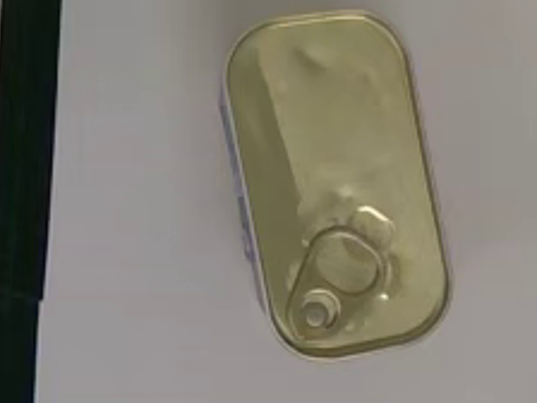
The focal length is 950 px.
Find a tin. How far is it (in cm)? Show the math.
Pixel: (336, 183)
Edges: (302, 16), (366, 350)
Apparent size = sqrt((366 - 302)^2 + (350 - 16)^2) = 340 px
Physical size ≈ 9.9 cm
Depth = focal length * physical size / apparent size = 950 * 9.9 / 340 = 27.7 cm
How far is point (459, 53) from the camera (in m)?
0.337
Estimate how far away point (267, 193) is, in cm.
27.1
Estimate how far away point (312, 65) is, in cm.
27.5
